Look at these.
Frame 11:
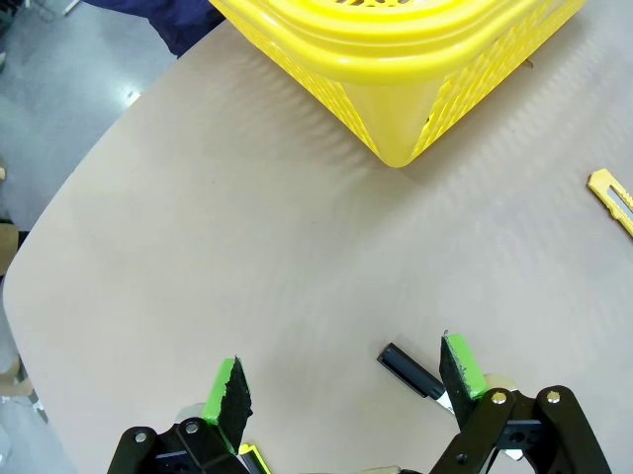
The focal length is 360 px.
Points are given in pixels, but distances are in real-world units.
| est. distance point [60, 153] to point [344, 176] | 198.1 centimeters |
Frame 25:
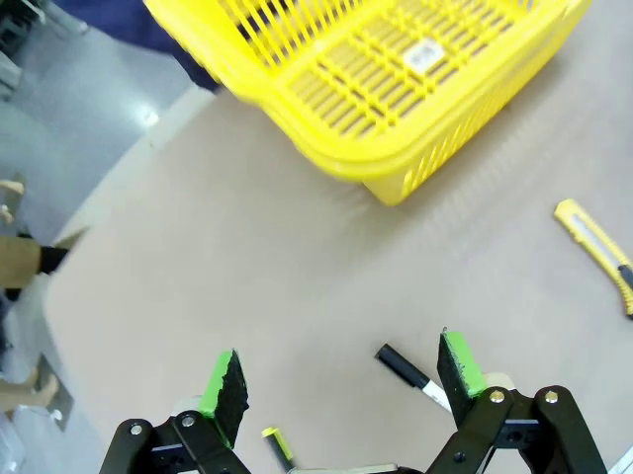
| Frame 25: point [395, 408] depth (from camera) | 29.1 centimeters |
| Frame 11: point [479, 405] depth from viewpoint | 8.8 centimeters |
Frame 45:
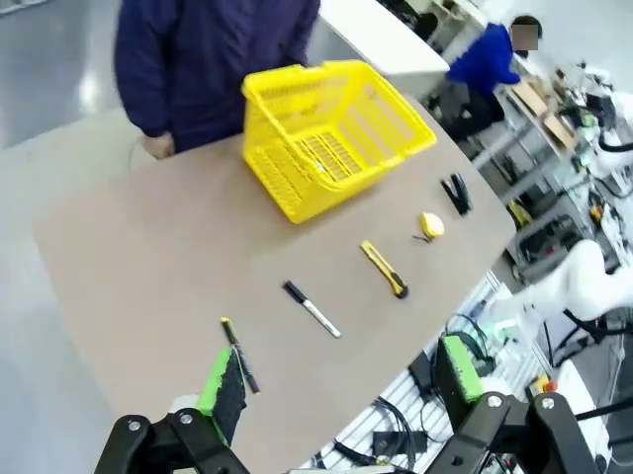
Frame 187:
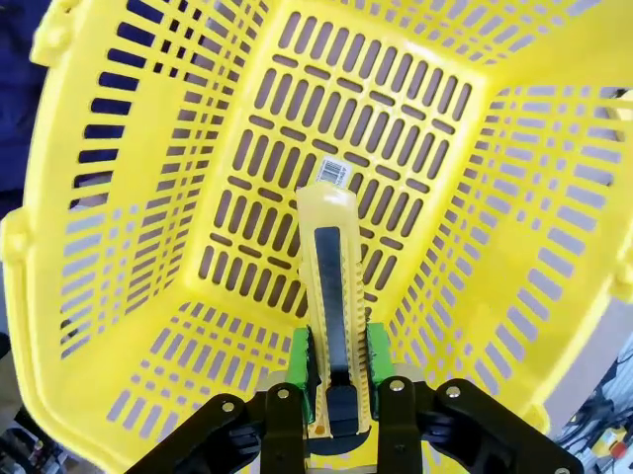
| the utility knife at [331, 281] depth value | 12.4 centimeters |
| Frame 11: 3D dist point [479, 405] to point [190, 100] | 32.2 centimeters |
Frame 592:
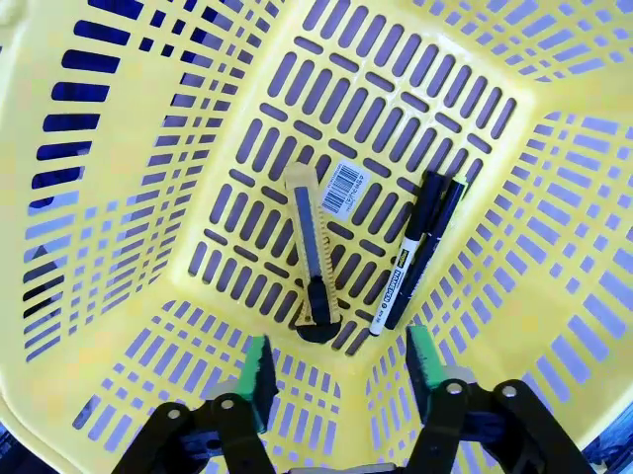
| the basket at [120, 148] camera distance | 14.8 centimeters |
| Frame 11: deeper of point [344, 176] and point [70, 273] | point [70, 273] |
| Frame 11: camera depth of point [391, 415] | 23.2 centimeters |
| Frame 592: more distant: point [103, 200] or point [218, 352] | point [218, 352] |
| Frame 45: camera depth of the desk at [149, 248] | 55.5 centimeters |
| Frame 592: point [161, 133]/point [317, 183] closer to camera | point [161, 133] |
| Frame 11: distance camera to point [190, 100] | 29.4 centimeters |
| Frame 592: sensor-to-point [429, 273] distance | 27.2 centimeters |
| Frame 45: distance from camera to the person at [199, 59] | 55.7 centimeters |
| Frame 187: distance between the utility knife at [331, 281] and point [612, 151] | 15.1 centimeters |
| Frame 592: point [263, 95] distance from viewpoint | 23.6 centimeters |
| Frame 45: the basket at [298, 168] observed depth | 57.4 centimeters |
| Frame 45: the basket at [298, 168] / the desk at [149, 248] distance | 28.3 centimeters |
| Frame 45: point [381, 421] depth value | 74.6 centimeters |
